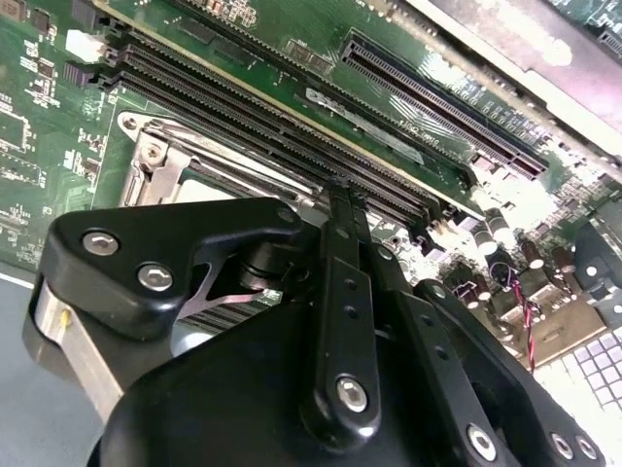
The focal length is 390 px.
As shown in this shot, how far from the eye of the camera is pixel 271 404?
62mm

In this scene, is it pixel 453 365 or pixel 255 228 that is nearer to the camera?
pixel 453 365

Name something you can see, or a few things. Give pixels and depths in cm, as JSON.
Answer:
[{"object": "socket", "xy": [165, 161], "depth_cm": 15.5}]

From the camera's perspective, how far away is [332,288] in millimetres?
86

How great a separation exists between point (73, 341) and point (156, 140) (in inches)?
3.87

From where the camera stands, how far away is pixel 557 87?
68mm

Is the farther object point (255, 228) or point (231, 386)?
point (255, 228)

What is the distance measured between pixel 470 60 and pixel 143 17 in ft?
0.281

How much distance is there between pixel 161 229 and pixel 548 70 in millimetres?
81

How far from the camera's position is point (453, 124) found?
0.135 meters

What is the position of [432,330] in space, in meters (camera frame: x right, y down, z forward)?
(0.028, 0.022, 0.087)

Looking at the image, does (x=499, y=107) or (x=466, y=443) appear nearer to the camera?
(x=466, y=443)

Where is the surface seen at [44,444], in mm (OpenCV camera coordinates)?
(-117, 94, 168)

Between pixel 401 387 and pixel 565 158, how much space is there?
0.417 feet

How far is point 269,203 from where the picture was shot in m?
0.115

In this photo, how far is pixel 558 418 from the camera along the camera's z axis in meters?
0.082

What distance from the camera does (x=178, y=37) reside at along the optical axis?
0.344 ft

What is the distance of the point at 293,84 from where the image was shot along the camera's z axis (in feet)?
0.413
